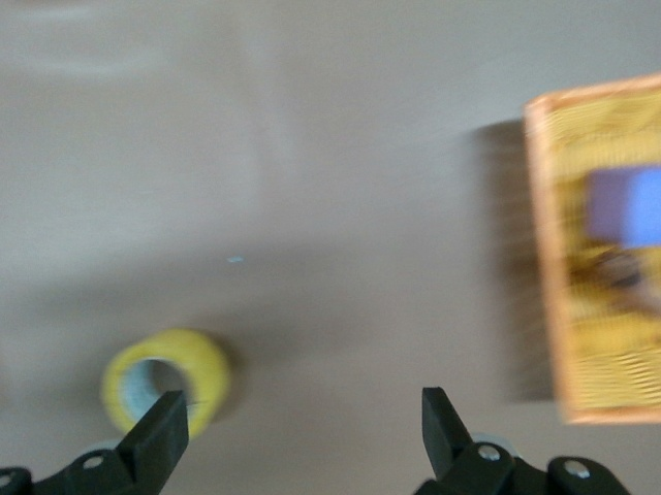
- pixel (633,462) z-depth: 0.402 meters
- d(pixel (216,94), pixel (131,81)): 0.092 meters
- depth to pixel (131,81): 0.412 meters
- viewer distance to pixel (216,94): 0.406 meters
- depth to pixel (101,368): 0.448 meters
